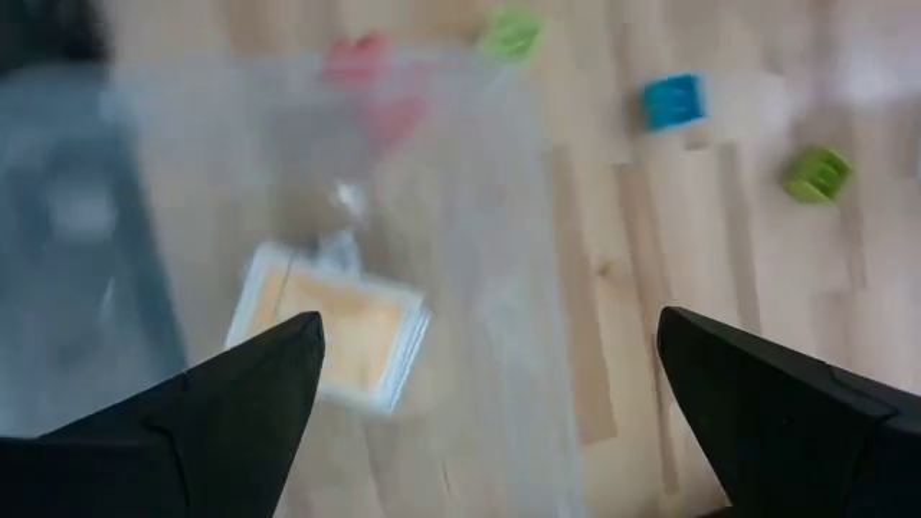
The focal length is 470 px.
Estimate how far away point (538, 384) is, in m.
0.331
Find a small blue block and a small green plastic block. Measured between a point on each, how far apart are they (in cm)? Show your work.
Small blue block: at (672, 95), depth ≈ 31.2 cm
Small green plastic block: at (820, 171), depth ≈ 33.6 cm
Offset across the image ≈ 12.8 cm
Depth offset = 33.6 - 31.2 = 2.4 cm
Total distance = sqrt(offset across the image^2 + depth offset^2) = sqrt(12.8^2 + 2.4^2) = 13.0 cm
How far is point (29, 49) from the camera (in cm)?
26.4
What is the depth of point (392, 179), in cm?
30.5
